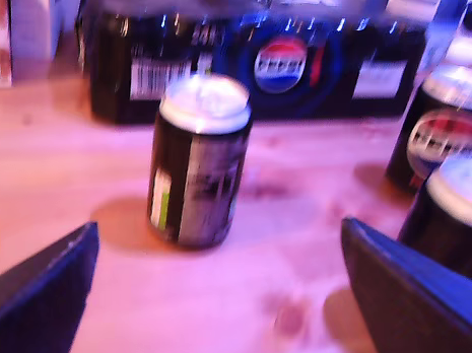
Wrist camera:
Q1. Checking: how far is the label-side can at [203, 122] from my camera right now, in centimeters?
A1. 28.3

Q2. Longest visible extent of the label-side can at [203, 122], in centimeters?
A2. 12.2

Q3. Quick one: is the label-side can at [203, 122] under 5 centimetres wide? Answer yes or no.
A3. no

